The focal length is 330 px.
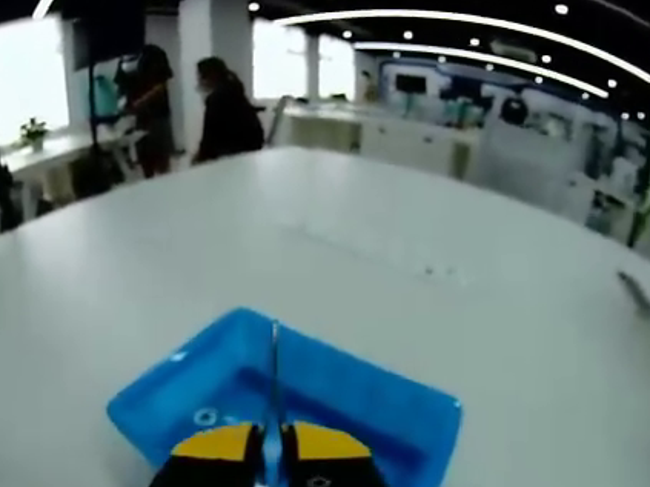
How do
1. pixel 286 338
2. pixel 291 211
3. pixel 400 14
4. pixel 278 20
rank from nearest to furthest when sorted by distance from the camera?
pixel 286 338 → pixel 291 211 → pixel 400 14 → pixel 278 20

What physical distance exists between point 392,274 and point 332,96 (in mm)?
5435

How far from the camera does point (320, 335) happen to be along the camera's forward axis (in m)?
0.286

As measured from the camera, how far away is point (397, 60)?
196.91 inches

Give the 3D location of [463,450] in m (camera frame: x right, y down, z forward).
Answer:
(0.106, 0.143, 0.184)

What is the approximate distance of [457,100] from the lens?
469.2 centimetres

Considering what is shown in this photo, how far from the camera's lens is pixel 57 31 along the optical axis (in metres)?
2.231

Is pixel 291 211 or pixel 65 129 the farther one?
pixel 65 129

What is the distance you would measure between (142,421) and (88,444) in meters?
0.061

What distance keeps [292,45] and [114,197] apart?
5380 millimetres

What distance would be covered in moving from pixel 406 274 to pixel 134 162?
2354 mm

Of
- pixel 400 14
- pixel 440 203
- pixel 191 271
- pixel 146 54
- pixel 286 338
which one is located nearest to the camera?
pixel 286 338

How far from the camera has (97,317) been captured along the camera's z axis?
267 millimetres

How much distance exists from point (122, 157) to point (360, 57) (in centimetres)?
510.1

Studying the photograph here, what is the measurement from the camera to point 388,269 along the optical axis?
1.322 ft

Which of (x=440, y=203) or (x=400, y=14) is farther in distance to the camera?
(x=400, y=14)

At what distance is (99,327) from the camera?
255 millimetres

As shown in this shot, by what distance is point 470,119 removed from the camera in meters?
4.574

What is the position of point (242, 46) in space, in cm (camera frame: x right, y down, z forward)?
(-93.9, -252.9, 351.2)

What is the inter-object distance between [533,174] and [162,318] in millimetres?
1490

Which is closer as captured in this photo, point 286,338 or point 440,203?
point 286,338

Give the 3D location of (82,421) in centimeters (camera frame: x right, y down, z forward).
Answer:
(-17.2, 13.1, 16.2)

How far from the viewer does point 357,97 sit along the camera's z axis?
5657 millimetres
